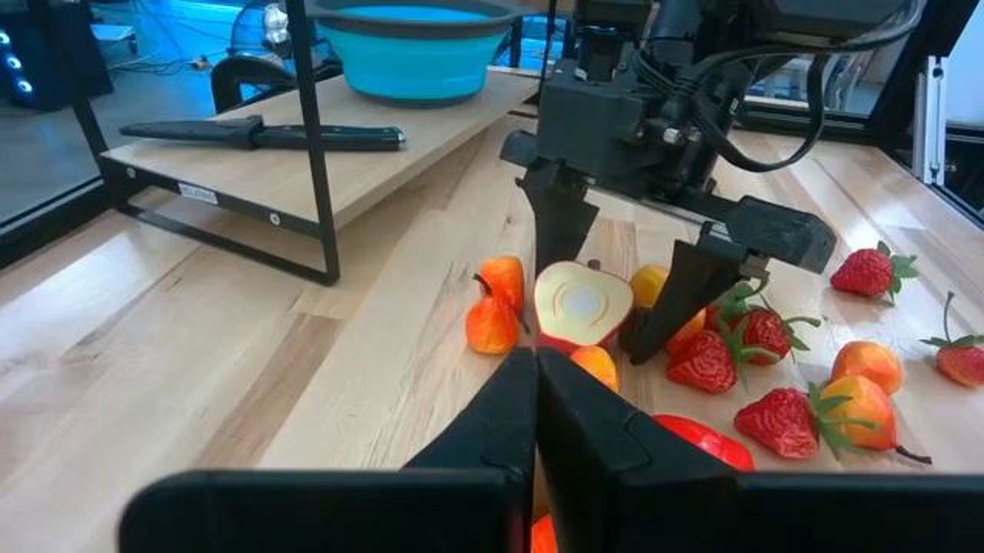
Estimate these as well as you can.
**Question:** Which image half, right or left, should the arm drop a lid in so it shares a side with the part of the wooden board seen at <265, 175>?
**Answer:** left

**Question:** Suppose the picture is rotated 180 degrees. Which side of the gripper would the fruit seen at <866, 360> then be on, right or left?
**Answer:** left

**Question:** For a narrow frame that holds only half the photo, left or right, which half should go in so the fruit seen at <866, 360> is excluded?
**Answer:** left

